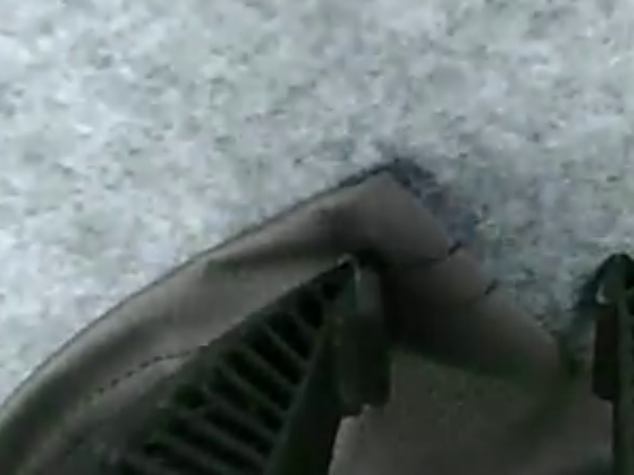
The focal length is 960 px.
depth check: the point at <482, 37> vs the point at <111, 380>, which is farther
point at <111, 380>

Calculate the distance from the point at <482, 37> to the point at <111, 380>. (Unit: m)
0.072

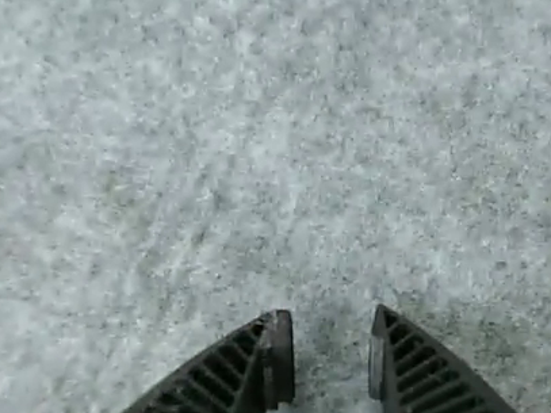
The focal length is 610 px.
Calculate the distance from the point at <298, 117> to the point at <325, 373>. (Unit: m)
0.061

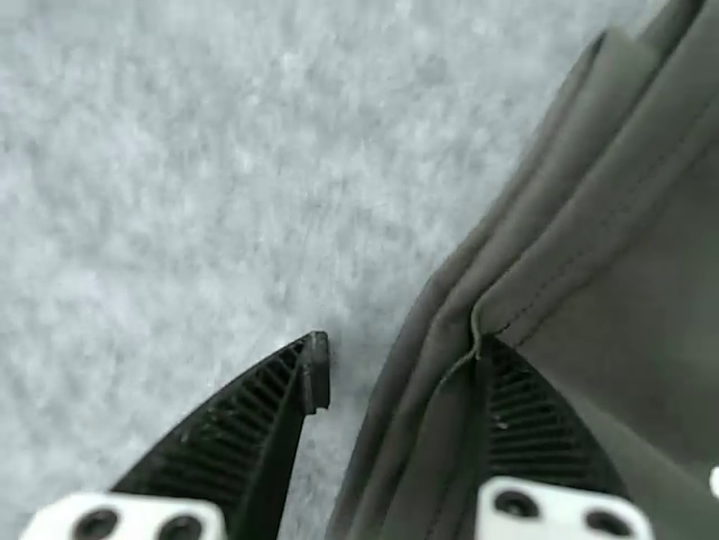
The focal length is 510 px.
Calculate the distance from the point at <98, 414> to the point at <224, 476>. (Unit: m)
0.076

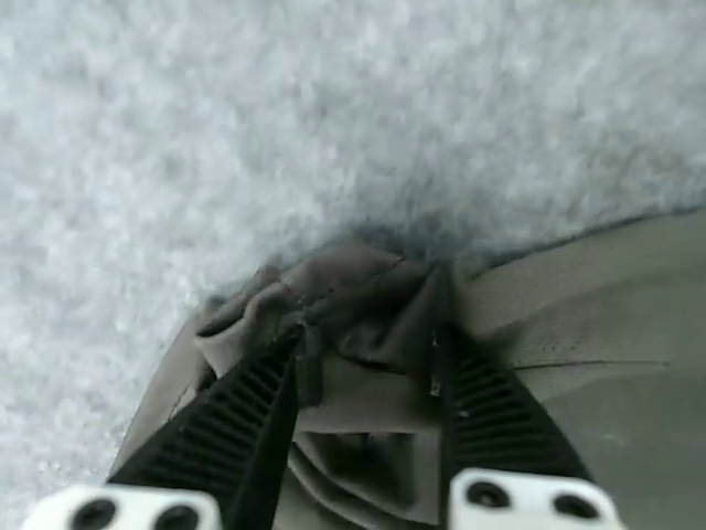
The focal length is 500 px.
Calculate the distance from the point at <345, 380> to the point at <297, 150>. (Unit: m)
0.060

